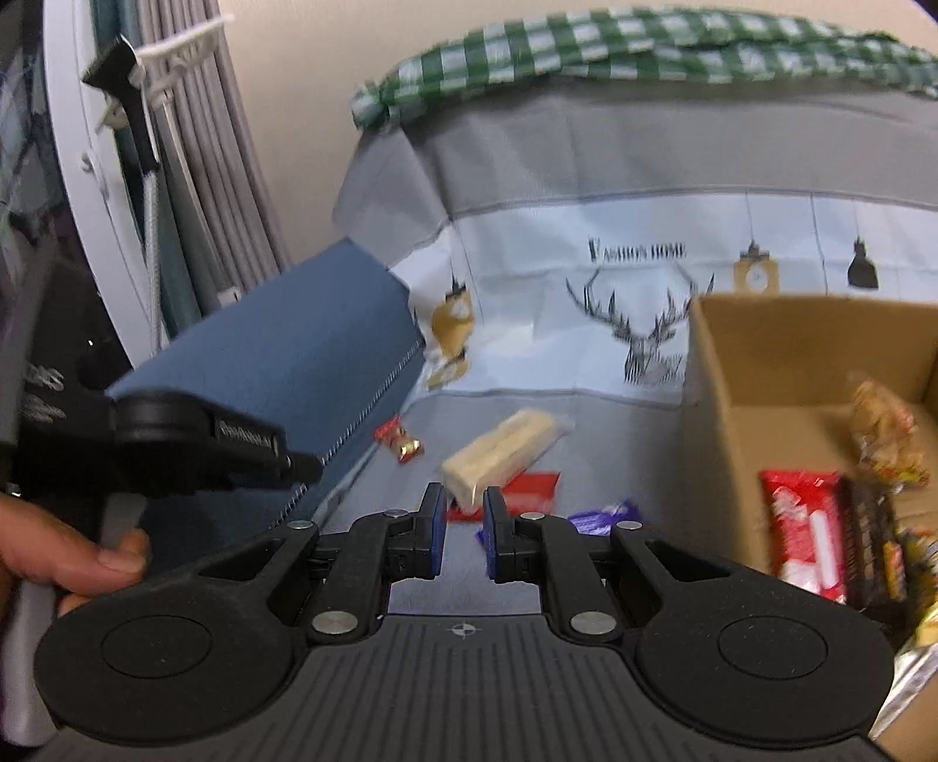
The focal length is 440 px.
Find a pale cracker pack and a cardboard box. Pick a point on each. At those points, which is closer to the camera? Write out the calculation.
Pale cracker pack: pixel (499, 449), depth ~ 34.7 cm
Cardboard box: pixel (712, 375), depth ~ 21.1 cm
Comparison: 21.1 < 34.7
Closer: cardboard box
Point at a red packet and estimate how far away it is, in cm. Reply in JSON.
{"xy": [806, 527], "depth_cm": 20.2}
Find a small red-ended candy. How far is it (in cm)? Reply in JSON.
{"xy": [398, 440], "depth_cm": 42.9}
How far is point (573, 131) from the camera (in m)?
0.474
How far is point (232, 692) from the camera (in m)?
0.039
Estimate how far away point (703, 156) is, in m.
0.427
